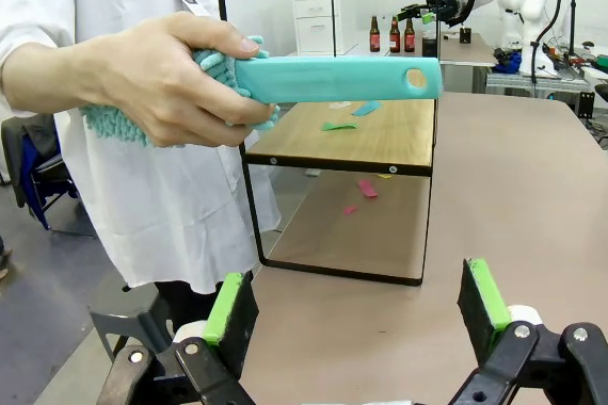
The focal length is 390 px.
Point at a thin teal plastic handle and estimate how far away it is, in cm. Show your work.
Position in the image: (266, 83)
Edge pixels: (238, 81), (441, 75)
Span in pixels = √((441 − 238)² + (81 − 75)²) = 203 px
Real span ≈ 13.6 cm
Depth = focal length × real span / span in pixels = 390 × 13.6 / 203 = 26.1 cm
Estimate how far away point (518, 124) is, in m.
0.865
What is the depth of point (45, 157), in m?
1.695
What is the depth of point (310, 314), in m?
0.410
